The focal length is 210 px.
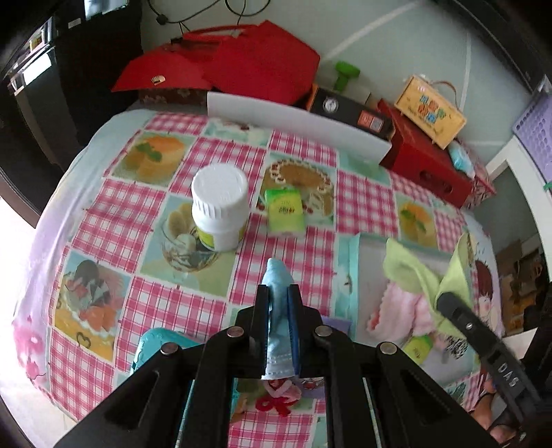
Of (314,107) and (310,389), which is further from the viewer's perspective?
(314,107)

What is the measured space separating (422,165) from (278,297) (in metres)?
0.542

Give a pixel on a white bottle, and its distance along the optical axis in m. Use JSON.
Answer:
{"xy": [220, 206], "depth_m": 0.167}

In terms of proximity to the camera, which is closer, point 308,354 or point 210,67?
point 308,354

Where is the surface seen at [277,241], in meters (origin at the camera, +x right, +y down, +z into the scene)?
(0.003, 0.006, 0.278)

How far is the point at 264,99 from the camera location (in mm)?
360

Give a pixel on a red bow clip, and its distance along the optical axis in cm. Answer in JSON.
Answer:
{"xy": [276, 403], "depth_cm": 18.6}

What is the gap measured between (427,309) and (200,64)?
0.630 meters

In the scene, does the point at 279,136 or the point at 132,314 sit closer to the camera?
the point at 132,314

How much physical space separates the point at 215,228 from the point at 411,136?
21.36 inches

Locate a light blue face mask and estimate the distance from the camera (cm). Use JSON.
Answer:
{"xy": [276, 275], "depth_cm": 13.0}

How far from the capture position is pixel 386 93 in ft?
1.660

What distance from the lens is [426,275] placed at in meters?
0.149

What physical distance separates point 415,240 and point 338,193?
0.556ft

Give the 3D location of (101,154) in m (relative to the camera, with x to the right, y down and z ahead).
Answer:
(-0.321, -0.154, 0.271)

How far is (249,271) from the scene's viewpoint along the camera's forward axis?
0.252m

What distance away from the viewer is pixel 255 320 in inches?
3.50

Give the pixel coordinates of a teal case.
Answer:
(159, 345)

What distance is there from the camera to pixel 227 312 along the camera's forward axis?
225 mm

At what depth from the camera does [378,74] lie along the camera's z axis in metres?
0.456

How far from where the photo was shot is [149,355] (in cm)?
12.0
